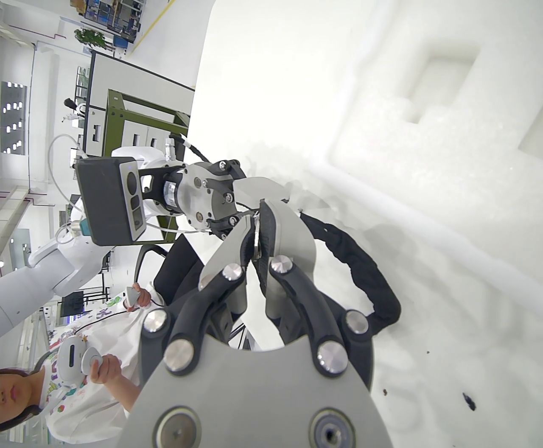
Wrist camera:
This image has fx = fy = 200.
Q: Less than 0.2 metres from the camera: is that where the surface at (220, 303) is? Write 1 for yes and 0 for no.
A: 1
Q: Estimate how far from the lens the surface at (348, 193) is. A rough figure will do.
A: 0.18 metres.
